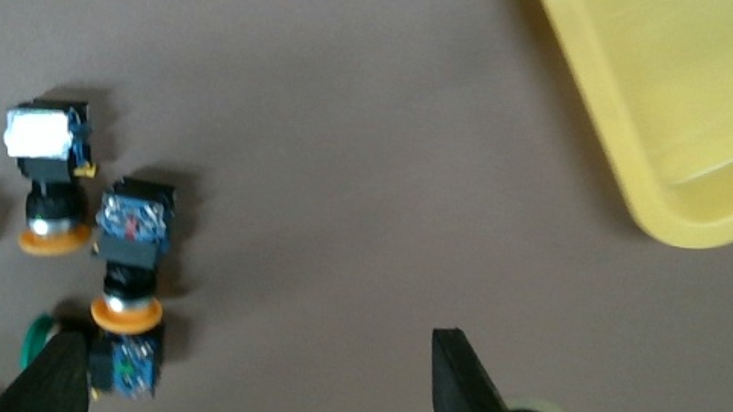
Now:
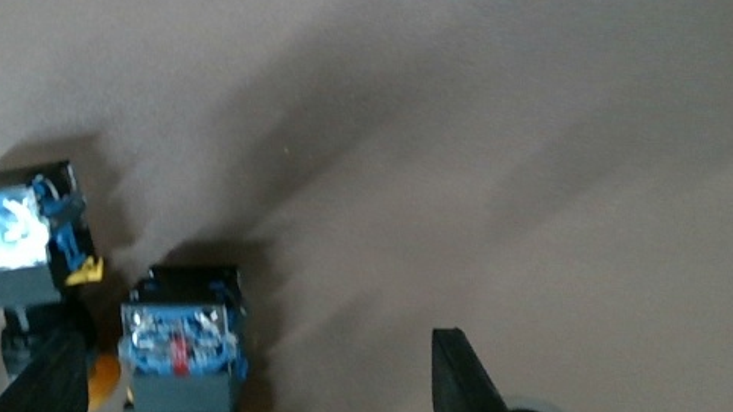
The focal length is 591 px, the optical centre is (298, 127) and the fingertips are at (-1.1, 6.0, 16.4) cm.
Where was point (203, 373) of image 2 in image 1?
[142, 240]
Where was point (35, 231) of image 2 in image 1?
[63, 140]
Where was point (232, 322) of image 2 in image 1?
[165, 216]
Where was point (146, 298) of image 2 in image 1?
[118, 192]
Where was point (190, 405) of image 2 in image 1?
[130, 258]
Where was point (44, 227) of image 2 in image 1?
[69, 138]
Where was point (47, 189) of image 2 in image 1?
[75, 116]
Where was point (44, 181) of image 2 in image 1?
[74, 112]
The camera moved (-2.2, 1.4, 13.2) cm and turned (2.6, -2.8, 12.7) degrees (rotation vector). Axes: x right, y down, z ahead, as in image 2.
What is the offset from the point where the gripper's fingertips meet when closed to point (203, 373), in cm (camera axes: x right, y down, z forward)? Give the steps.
In image 1: (142, 240)
Lens distortion: small
Corrected for the turn = (142, 240) rotated by (-2.6, 2.8, -12.7) degrees = (202, 295)
Disparity in y = 295 - 373 = -78 px
Pixels from centre = 295 - 127 = 168 px
Depth = (focal length * move down - pixels from centre * move ahead) / disparity = (591 * 1.4 - 168 * 13.2) / (-78) = (827.4 - 2217.6) / (-78) = -1390.2 / (-78) = 17.8 cm
Right of the camera = (x - centre x) * depth / focal length = (203 - 298) * 17.8 / 591 = -2.9 cm
Down from the camera = (y - centre y) * depth / focal length = (373 - 127) * 17.8 / 591 = 7.4 cm
From the fingertips = (right, down, depth) - fingertips = (-2.9, 7.4, 17.8) - (-1.1, 6.0, 16.4) = (-1.8, 1.4, 1.4) cm
Between the fingers? maybe
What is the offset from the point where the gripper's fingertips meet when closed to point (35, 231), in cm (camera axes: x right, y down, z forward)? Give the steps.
In image 1: (63, 140)
Lens distortion: small
Corrected for the turn = (63, 140) rotated by (-2.6, 2.8, -12.7) degrees = (106, 214)
Disparity in x = 106 - 35 = 71 px
Pixels from centre = 106 - 298 = -192 px
Depth = (focal length * move right - pixels from centre * move ahead) / disparity = (591 * (-2.2) - (-192) * 13.2) / 71 = (-1300.2 - (-2534.4)) / 71 = 1234.2 / 71 = 17.4 cm
Right of the camera = (x - centre x) * depth / focal length = (35 - 298) * 17.4 / 591 = -7.7 cm
Down from the camera = (y - centre y) * depth / focal length = (231 - 127) * 17.4 / 591 = 3.1 cm
From the fingertips = (right, down, depth) - fingertips = (-7.7, 3.1, 17.4) - (-1.1, 6.0, 16.4) = (-6.6, -2.9, 1.0) cm
Between the fingers? no
